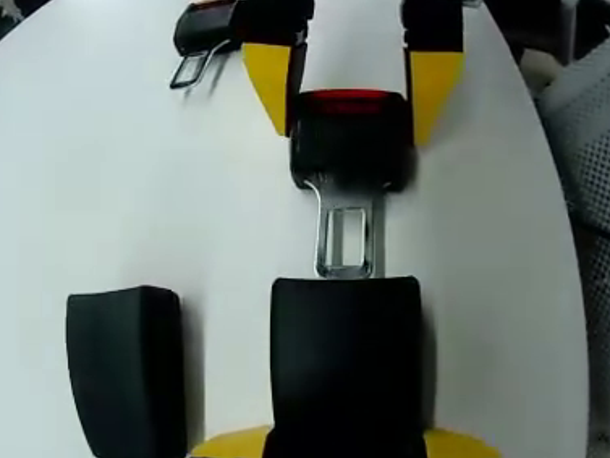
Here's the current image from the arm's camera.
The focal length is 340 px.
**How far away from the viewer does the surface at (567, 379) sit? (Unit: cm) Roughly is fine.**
11 cm.

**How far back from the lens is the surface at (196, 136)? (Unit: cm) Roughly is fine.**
18 cm.

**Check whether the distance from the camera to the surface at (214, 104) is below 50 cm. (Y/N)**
Y.

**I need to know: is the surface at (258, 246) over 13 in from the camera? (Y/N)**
N.

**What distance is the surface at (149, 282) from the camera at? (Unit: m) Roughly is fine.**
0.15 m.

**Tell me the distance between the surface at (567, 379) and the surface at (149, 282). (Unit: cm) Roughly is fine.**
20 cm.

